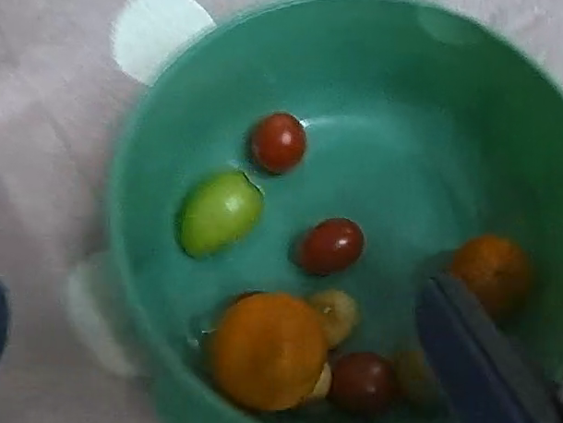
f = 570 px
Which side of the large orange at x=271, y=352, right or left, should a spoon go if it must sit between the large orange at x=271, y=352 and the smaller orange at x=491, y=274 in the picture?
right

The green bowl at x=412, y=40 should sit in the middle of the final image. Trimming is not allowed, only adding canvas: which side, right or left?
right

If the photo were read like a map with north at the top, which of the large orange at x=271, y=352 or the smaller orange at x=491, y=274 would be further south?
the large orange

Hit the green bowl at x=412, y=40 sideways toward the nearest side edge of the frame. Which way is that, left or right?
right

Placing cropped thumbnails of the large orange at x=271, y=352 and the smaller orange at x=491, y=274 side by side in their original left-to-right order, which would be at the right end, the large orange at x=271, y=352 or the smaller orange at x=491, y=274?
the smaller orange

